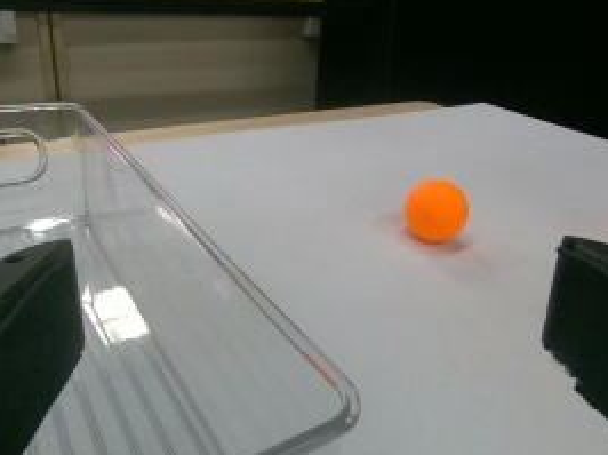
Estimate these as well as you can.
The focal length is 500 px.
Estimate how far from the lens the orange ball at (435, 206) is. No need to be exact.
31 cm
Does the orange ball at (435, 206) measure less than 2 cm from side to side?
Nope
